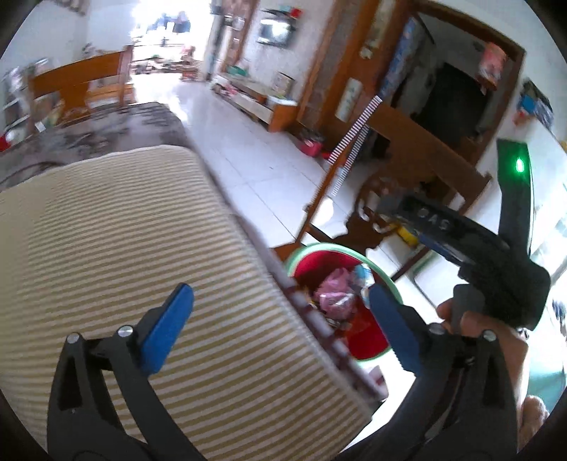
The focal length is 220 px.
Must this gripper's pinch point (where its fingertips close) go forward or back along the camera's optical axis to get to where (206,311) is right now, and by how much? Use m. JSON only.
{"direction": "forward", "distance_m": 0.064}

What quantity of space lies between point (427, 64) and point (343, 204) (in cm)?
251.1

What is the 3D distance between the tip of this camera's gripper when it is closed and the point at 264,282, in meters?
0.111

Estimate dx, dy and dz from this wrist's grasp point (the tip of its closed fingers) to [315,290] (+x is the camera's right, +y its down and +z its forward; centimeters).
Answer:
(7.5, 12.2, 35.8)

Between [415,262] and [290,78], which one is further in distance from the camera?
[290,78]

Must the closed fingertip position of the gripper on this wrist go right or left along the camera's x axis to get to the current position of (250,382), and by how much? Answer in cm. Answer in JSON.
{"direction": "left", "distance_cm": 2.9}

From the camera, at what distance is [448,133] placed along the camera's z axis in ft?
8.173

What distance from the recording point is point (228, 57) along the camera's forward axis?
3175 mm

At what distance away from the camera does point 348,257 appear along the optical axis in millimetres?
436

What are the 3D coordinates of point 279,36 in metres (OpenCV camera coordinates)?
(-0.056, -2.606, 2.231)

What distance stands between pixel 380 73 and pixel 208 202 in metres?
2.244

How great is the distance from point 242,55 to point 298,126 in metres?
2.031

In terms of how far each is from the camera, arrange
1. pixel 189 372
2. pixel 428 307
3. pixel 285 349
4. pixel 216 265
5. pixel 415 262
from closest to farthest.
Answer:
pixel 189 372
pixel 285 349
pixel 216 265
pixel 415 262
pixel 428 307

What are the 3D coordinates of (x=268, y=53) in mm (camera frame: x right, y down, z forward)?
(-213, -2523, 2539)

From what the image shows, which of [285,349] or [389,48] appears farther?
[389,48]

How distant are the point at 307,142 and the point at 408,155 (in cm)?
185.7

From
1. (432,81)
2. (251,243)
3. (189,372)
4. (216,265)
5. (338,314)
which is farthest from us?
(432,81)

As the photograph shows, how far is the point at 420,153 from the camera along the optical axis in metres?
0.466

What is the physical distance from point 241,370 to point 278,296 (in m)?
0.090

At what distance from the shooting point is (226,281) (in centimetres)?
22.4

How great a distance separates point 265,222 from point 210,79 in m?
4.126

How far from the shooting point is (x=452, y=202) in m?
1.452

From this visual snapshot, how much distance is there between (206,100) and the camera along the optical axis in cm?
281.7

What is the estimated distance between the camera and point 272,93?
250.8 centimetres

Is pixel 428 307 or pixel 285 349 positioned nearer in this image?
pixel 285 349

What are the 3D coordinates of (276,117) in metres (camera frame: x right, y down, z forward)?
(-0.077, -1.238, 2.382)

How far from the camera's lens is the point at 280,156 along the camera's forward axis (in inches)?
82.35
